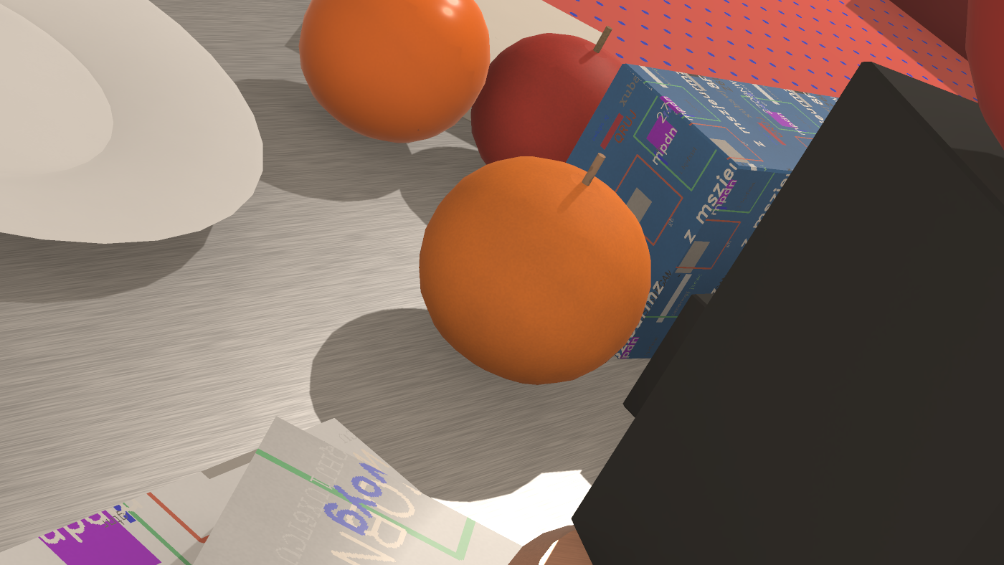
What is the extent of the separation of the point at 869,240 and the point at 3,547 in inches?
8.57

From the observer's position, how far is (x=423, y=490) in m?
0.497

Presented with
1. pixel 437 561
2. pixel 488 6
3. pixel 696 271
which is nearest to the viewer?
pixel 437 561

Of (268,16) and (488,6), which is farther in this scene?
(488,6)

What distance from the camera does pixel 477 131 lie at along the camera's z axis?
0.683 m

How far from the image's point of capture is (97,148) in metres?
0.560

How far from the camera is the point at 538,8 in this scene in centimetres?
82.3

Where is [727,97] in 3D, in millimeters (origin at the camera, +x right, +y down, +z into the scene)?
(78, -64, 643)

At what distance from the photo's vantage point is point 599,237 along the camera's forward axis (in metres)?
0.538

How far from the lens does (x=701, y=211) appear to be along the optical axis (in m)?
0.597

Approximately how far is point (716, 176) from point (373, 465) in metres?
0.210

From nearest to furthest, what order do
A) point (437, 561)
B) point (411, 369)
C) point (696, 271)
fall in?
point (437, 561)
point (411, 369)
point (696, 271)

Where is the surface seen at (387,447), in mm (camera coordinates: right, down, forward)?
(-31, 45, 506)

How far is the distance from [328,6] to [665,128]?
12.8 cm

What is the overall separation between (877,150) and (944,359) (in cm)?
3.7

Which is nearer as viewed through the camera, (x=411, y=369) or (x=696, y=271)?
(x=411, y=369)

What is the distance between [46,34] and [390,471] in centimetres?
25.4

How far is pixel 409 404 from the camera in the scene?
53.1 centimetres

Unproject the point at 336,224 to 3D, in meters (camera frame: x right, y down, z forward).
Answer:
(-0.054, -0.019, 0.603)

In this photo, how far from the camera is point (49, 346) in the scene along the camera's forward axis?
1.540 feet

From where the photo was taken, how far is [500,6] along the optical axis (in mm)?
799

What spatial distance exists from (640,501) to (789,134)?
36.3cm
